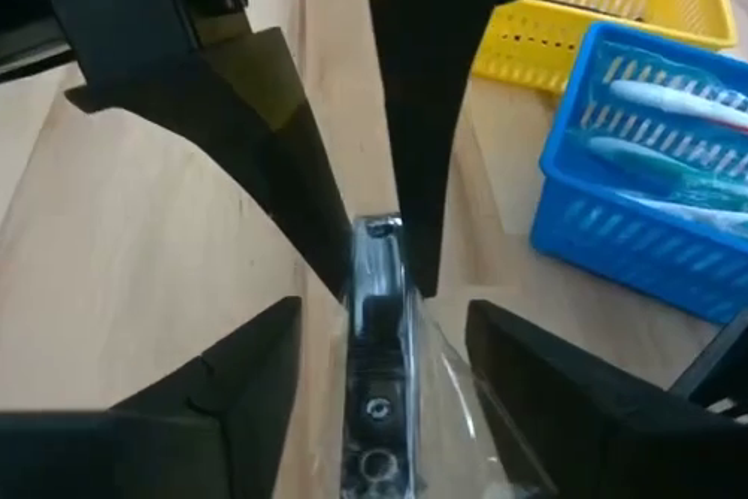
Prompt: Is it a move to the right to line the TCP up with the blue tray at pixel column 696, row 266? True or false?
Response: True.

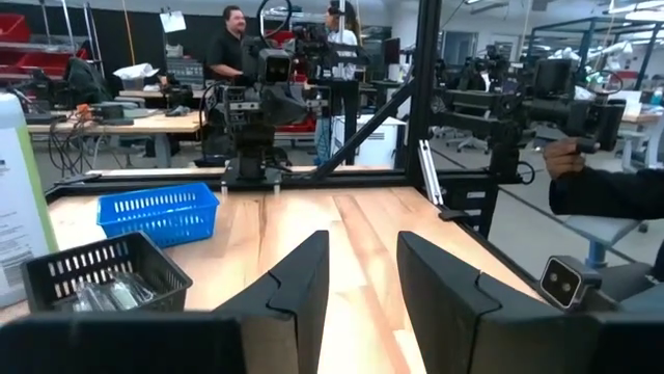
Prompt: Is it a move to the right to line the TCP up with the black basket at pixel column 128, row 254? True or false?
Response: False.

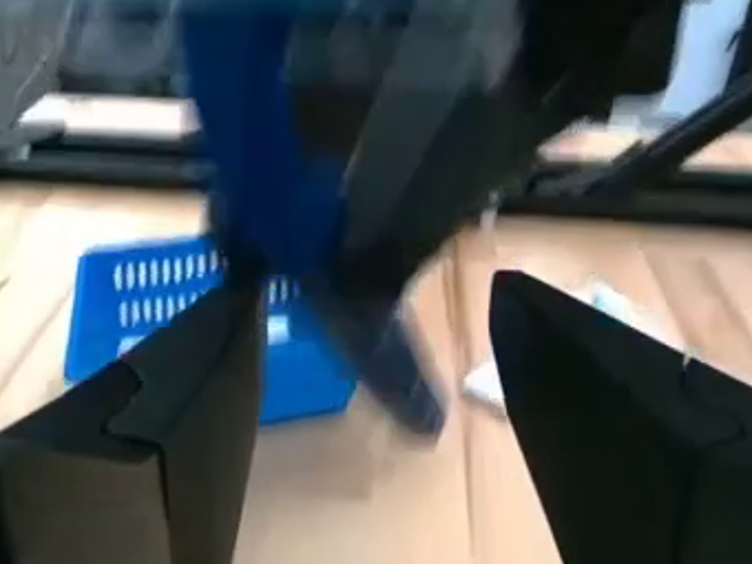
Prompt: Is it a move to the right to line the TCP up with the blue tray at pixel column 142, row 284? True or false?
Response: False.

